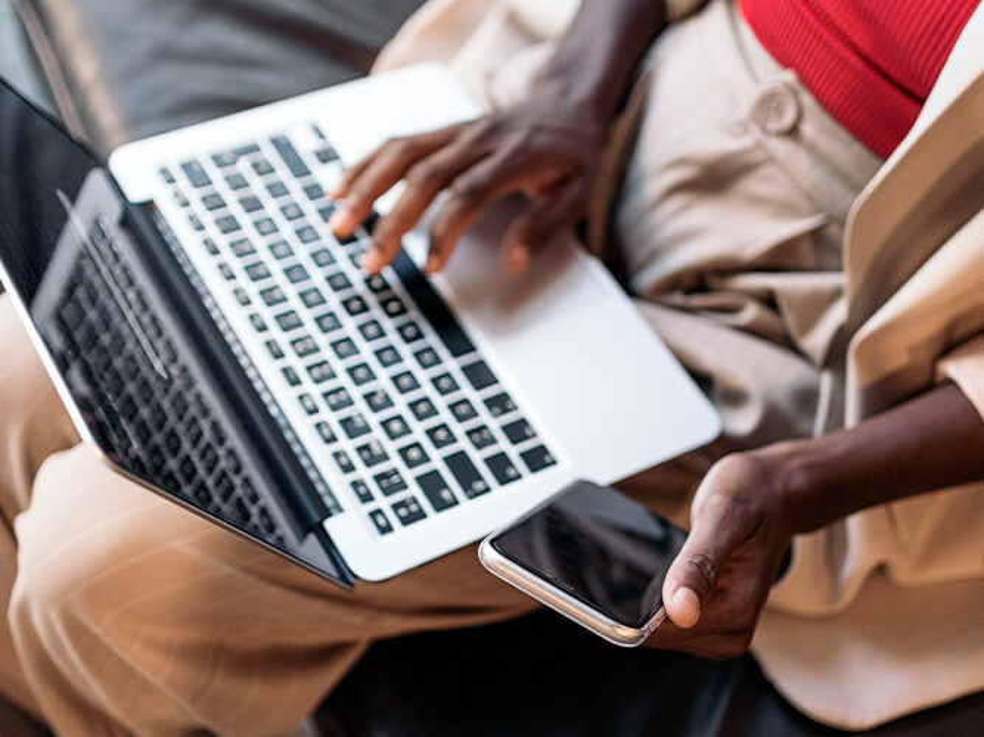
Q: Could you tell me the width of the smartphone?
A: 69 millimetres
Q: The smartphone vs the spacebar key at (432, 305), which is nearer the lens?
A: The smartphone
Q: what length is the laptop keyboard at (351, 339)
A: 252 millimetres
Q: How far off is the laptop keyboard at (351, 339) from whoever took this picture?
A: 969 millimetres
